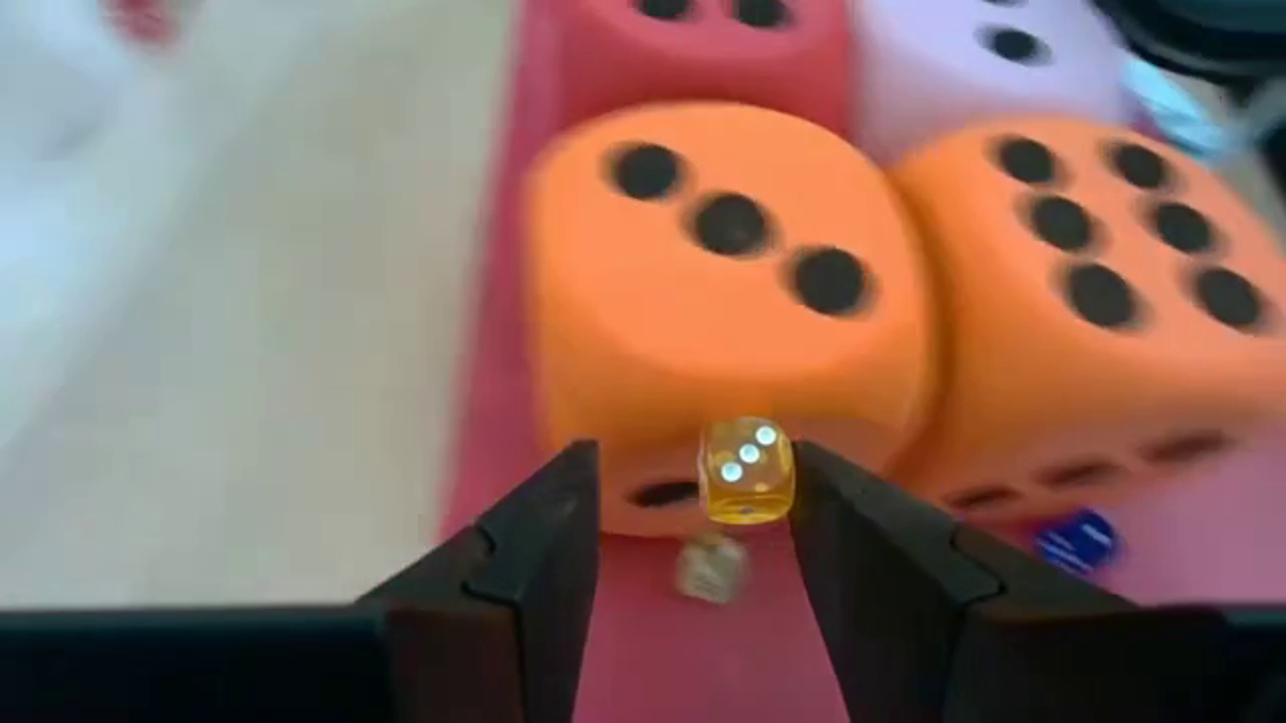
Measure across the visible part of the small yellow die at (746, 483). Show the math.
True size: about 1.7 cm
Edge pixels: (746, 418), (746, 525)
Size in pixels = 525 - 418 = 107 px
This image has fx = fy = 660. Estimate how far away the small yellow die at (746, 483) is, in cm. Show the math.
Distance = focal length * true size / size in pixels = 660 * 1.7 / 107 = 10.5 cm
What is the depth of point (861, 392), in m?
0.12
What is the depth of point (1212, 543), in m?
0.19
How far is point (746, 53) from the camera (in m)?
0.16
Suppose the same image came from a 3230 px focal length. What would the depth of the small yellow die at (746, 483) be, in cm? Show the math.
Distance = focal length * true size / size in pixels = 3230 * 1.7 / 107 = 51.3 cm
